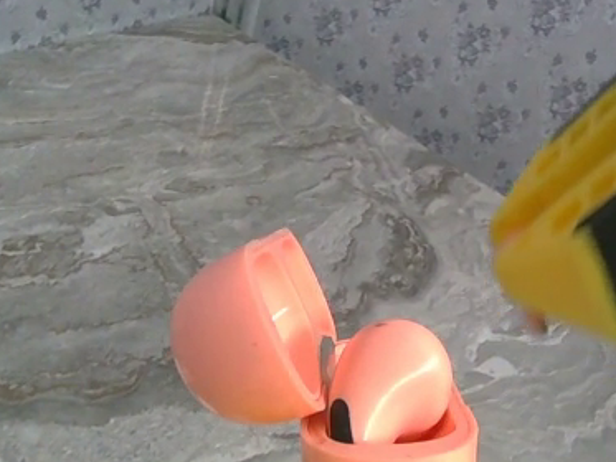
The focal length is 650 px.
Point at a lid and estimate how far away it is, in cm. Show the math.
Location: (253, 322)
Endpoints: (220, 259), (288, 420)
Span in pixels = √((288 - 220)² + (420 - 259)²) = 175 px
Real span ≈ 2.0 cm
Distance = focal length · real span / span in pixels = 650 · 2.0 / 175 = 7.4 cm
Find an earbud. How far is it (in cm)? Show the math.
Location: (392, 380)
Endpoints: (332, 381), (451, 381)
Span in pixels = 451 - 332 = 119 px
Real span ≈ 1.5 cm
Distance = focal length · real span / span in pixels = 650 · 1.5 / 119 = 8.2 cm
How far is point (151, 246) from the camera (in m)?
0.45
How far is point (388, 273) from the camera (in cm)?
52.0
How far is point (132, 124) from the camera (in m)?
0.55
